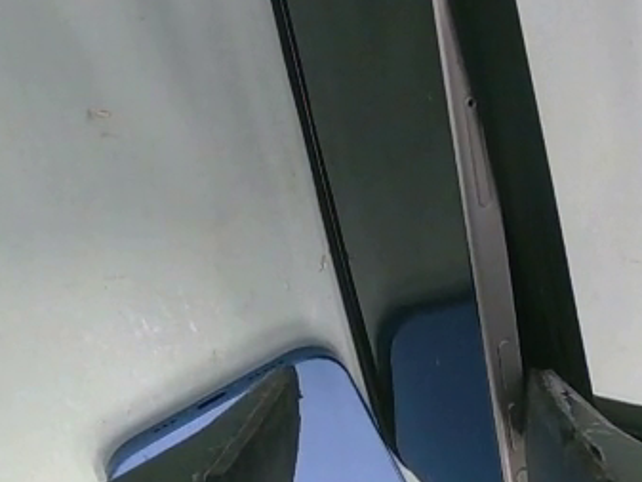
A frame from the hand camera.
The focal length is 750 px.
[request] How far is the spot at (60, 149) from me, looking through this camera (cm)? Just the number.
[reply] 17.8
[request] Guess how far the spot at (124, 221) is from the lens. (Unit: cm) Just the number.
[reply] 18.6
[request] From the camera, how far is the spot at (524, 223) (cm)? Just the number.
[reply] 13.3
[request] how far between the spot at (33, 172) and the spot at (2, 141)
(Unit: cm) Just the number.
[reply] 0.9
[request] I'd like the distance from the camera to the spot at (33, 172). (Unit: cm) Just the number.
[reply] 17.8
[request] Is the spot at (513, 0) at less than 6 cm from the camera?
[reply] Nope
